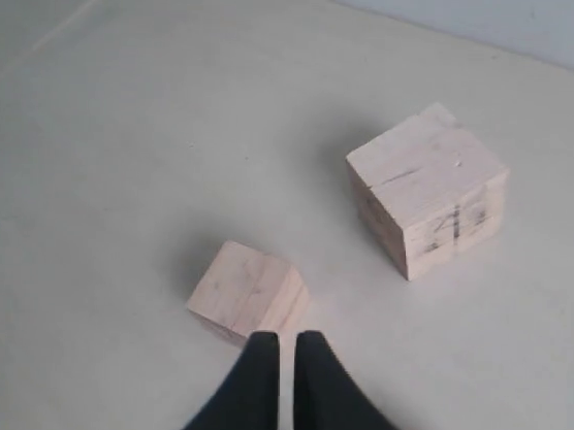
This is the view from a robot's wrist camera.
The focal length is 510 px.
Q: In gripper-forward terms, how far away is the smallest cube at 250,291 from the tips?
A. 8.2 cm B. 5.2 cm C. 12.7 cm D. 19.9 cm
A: D
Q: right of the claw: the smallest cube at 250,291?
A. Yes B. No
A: B
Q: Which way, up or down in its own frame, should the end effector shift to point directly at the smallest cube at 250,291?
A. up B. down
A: B
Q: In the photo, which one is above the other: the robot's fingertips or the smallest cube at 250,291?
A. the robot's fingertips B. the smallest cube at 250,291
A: B
